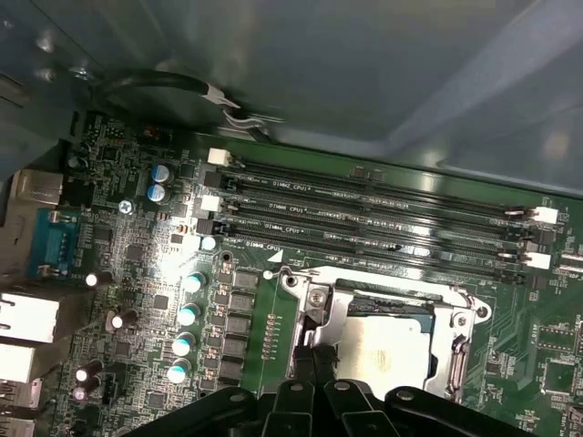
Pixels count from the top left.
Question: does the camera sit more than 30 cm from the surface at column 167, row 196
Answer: no

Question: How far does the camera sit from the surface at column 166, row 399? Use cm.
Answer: Close to 17.0 cm.

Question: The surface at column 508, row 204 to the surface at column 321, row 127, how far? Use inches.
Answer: 4.0 in

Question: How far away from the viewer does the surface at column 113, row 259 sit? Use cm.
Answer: That's 17.0 cm.

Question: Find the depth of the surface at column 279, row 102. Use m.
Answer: Looks like 0.132 m.

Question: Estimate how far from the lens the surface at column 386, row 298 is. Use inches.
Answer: The camera is 6.8 in from the surface at column 386, row 298.

